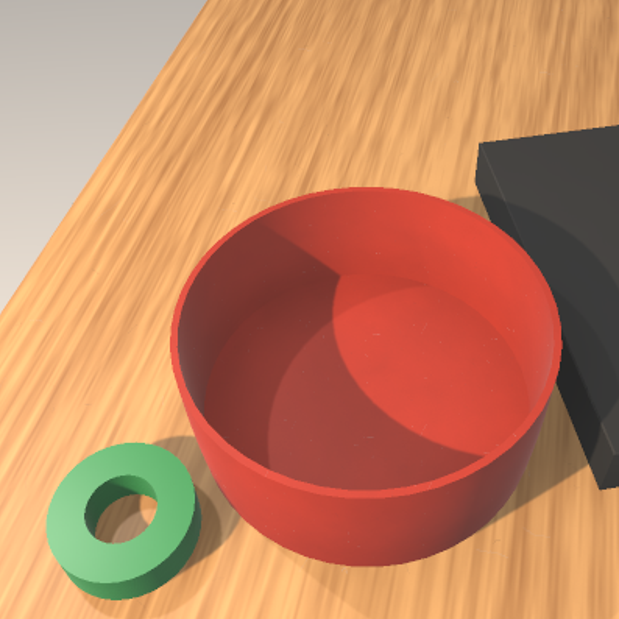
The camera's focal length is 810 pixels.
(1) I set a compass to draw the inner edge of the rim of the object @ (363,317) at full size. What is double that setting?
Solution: 166 millimetres
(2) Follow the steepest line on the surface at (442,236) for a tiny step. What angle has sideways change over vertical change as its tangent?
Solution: 1°
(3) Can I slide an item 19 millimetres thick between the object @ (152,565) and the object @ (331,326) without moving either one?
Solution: no
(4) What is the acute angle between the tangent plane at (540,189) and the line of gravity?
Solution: 90°
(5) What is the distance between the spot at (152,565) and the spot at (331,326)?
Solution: 153 millimetres
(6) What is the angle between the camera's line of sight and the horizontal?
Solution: 51°
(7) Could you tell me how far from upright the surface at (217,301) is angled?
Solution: 2°
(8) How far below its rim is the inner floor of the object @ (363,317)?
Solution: 62 millimetres
